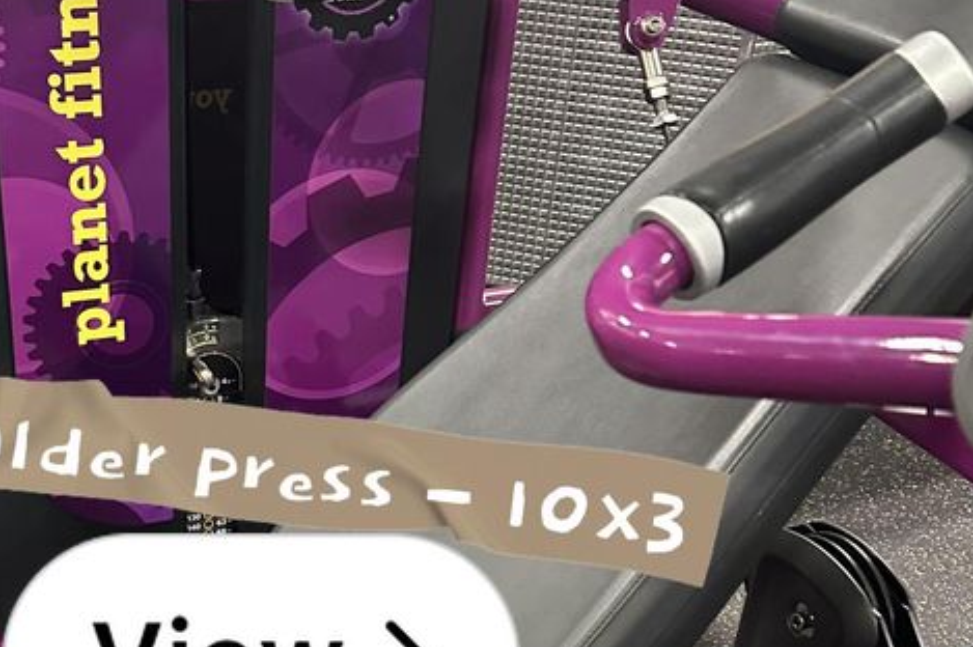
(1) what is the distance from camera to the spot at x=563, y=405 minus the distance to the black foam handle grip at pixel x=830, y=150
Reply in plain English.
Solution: Just about 0.324 m.
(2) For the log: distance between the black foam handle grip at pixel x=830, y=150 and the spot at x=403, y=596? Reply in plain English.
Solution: I'd say 0.344 m.
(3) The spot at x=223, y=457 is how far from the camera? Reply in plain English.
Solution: Estimated at 1.008 m.
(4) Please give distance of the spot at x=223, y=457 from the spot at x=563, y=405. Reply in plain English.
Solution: 0.360 m or so.
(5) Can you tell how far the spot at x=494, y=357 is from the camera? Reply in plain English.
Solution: Roughly 1.351 m from the viewpoint.
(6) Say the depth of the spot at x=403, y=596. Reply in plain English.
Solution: It's roughly 1.107 m from the lens.
